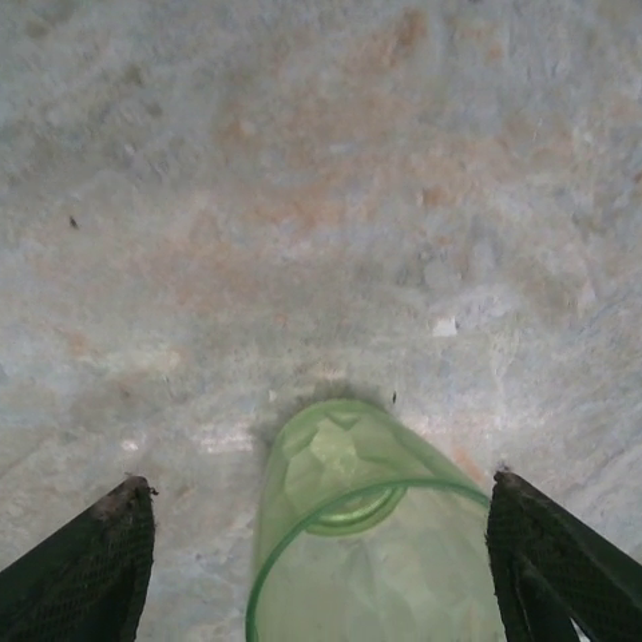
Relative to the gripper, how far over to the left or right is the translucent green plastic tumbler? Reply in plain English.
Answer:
Around 1.0 in right.
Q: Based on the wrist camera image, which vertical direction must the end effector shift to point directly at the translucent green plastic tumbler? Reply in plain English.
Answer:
It has to go down to point at the translucent green plastic tumbler.
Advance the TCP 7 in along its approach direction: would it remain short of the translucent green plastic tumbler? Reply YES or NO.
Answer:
NO
